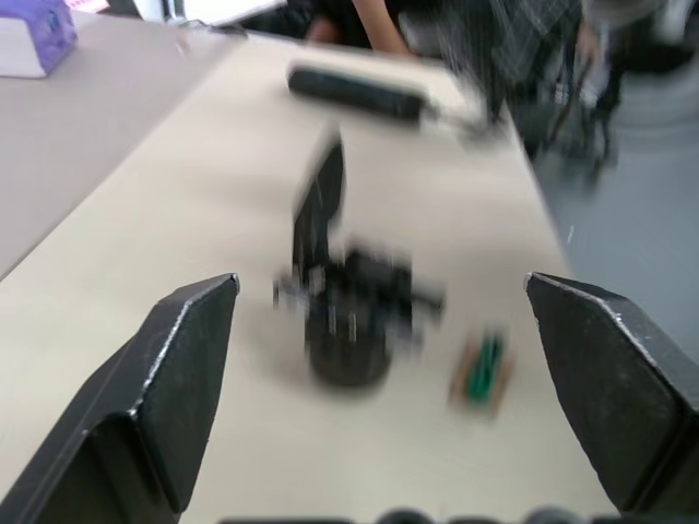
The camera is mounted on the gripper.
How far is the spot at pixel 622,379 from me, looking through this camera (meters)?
Roughly 0.068m.
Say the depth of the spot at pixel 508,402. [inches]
Roughly 9.4in.
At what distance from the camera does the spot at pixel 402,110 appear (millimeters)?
Roughly 494mm.
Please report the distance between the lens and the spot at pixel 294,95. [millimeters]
Roughly 525mm.
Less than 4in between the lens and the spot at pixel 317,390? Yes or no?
No.
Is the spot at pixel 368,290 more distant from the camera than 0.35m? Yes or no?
No.
